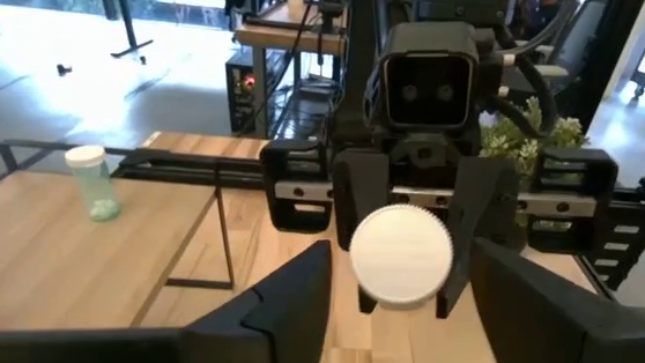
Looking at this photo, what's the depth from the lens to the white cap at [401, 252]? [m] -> 0.097
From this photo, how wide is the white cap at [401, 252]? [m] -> 0.027
